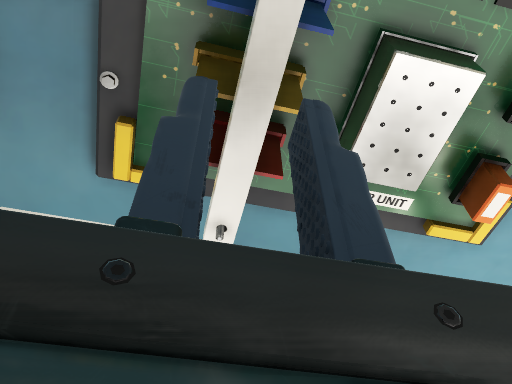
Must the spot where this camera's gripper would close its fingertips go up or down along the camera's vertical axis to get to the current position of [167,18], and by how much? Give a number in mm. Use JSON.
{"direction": "up", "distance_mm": 57}

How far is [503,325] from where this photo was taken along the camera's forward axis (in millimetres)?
68

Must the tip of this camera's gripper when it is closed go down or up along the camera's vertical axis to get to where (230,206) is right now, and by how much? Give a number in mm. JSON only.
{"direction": "down", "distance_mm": 35}

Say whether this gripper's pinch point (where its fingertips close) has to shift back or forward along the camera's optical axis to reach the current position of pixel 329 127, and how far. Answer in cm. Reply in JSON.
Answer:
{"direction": "back", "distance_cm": 1.8}

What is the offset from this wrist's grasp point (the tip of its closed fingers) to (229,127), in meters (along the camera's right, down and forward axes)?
(-0.011, 0.000, 0.031)

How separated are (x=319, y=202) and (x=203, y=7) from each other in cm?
14.1

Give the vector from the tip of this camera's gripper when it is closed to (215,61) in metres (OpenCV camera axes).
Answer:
(-0.019, -0.036, 0.058)

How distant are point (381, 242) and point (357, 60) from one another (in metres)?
0.15

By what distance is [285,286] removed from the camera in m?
0.06

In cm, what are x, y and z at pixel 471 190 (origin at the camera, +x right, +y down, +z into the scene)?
(13.2, -0.1, 26.2)

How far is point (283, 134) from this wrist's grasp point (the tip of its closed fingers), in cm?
8.8

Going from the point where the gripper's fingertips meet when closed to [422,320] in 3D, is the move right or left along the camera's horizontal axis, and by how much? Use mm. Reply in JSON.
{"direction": "right", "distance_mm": 26}

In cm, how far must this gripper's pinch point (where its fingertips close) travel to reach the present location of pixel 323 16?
6.2

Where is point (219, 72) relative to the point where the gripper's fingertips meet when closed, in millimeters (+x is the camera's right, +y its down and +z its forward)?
(-17, -28, 49)

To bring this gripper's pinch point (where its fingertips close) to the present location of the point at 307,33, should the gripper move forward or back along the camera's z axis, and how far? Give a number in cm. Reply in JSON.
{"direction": "forward", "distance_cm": 6.4}

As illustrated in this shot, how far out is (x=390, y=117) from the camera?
21.7 centimetres

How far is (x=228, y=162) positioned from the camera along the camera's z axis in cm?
19.2

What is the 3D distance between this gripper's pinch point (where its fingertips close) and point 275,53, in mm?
28

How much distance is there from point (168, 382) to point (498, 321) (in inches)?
2.06

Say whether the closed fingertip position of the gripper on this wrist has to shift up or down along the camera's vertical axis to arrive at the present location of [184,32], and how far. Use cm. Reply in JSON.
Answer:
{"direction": "up", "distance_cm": 5.2}
